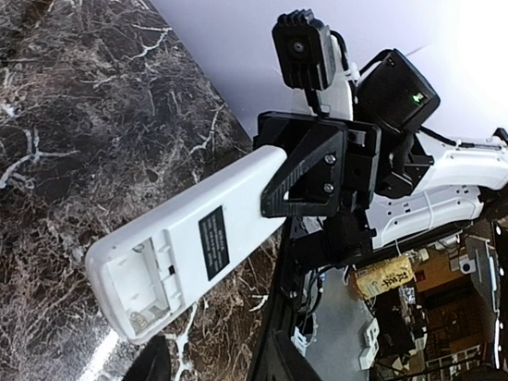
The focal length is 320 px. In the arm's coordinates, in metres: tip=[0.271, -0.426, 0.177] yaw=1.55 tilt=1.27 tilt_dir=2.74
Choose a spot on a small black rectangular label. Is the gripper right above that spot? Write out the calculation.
Small black rectangular label: pixel (212, 230)
Where the gripper would land: (39, 354)
Error right in the picture ≈ 0.016 m
Error up in the picture ≈ 0.056 m
Picture right, in the arm's axes = (cos(yaw), sin(yaw)) = (cos(1.55), sin(1.55)) = (0.021, 1.000)
Picture up, in the arm's axes = (-sin(yaw), cos(yaw)) = (-1.000, 0.021)
Move = error right × picture right + error up × picture up = 0.016 × (0.021, 1.000) + 0.056 × (-1.000, 0.021) = (-0.056, 0.017) m
Target = tip + move = (0.271, -0.426) + (-0.056, 0.017) = (0.215, -0.409) m
Distance to move = √((-0.056)² + 0.017²) = 0.059 m
Lined up (within 0.02 m)? 0.059 ≥ 0.02, so no
